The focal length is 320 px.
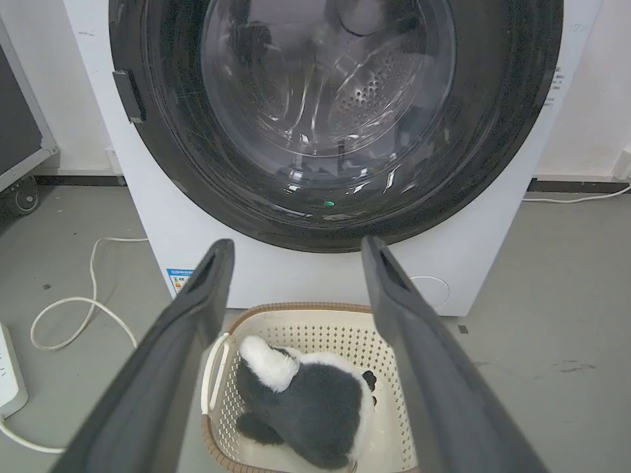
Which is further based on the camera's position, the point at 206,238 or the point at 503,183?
the point at 206,238

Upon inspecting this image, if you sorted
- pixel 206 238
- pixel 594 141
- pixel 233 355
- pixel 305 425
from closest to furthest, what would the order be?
pixel 305 425
pixel 233 355
pixel 206 238
pixel 594 141

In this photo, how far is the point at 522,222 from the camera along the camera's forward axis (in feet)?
3.14

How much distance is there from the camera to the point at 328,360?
0.48 meters

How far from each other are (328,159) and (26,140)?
3.481 ft

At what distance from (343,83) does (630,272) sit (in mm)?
888

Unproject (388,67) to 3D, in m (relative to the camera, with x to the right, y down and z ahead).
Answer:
(0.092, -0.213, 0.400)

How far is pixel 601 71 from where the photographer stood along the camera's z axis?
84.0 centimetres

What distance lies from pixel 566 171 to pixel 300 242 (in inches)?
40.36

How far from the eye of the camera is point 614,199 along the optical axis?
40.95 inches

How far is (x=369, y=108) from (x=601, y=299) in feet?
2.38

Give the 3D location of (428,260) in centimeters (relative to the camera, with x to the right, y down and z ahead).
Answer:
(19.5, 4.2, 56.4)

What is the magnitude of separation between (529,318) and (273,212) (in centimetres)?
60.4

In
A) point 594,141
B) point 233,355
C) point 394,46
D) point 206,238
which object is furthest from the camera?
point 594,141

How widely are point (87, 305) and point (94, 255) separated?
189mm

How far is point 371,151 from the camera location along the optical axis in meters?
0.47

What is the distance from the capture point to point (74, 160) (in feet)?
3.61

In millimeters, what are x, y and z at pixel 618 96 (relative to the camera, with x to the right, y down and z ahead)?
(858, -398, 879)

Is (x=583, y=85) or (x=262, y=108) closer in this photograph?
(x=262, y=108)

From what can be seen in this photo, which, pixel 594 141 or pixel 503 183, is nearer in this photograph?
pixel 503 183

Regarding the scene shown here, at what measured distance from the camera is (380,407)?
523 mm

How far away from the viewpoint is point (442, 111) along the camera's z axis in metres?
0.39

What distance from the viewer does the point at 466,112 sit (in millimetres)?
372
